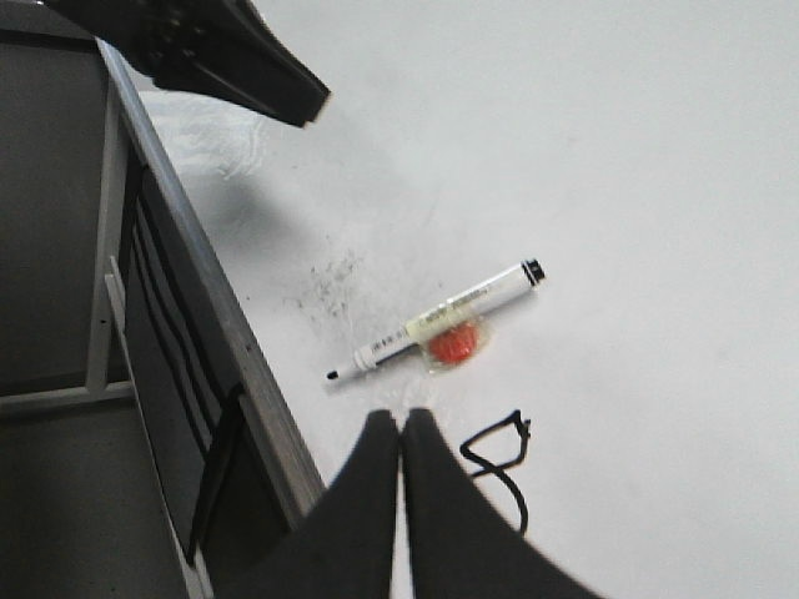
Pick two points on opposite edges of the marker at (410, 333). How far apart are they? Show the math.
Real size ≈ 13.9 cm
Opposite edges: (325, 376), (541, 268)
Size in the image = sqrt((541 - 325)^2 + (376 - 268)^2) = 241 px
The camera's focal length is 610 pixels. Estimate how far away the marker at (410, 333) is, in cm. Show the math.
Distance from the camera = focal length * real size / size in the image = 610 * 13.9 / 241 = 35.2 cm
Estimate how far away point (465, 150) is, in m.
0.42
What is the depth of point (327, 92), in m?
0.32
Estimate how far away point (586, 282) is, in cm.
33.4
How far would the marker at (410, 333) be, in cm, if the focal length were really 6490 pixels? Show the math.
Distance from the camera = focal length * real size / size in the image = 6490 * 13.9 / 241 = 374.3 cm
